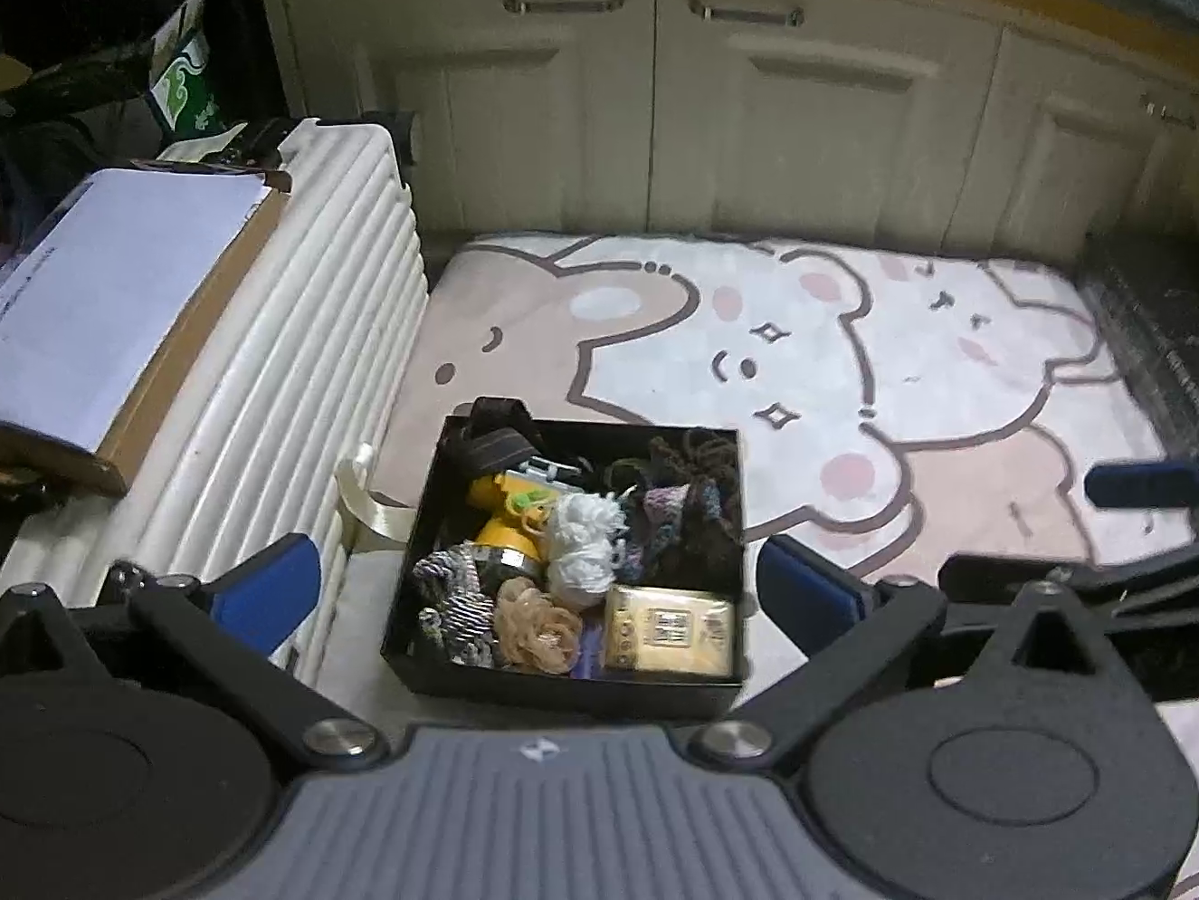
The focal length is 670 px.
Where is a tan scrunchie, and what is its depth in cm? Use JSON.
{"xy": [536, 625], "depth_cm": 36.9}
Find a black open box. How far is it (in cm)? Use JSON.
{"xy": [450, 502], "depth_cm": 44.9}
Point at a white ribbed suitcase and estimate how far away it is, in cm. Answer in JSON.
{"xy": [287, 376], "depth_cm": 38.3}
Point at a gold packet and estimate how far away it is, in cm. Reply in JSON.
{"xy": [667, 634], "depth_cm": 35.3}
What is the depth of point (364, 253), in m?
0.490
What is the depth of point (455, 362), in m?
0.588
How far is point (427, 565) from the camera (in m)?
0.379
